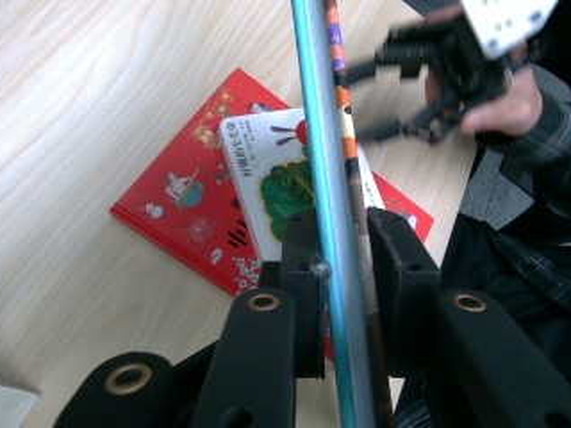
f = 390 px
which one is more distant the white book at 288,177 or point 68,293 Answer: the white book at 288,177
which one is more distant point 168,54 or point 245,337 Answer: point 168,54
which one is more distant point 397,177 or the red book at 190,204 Answer: point 397,177
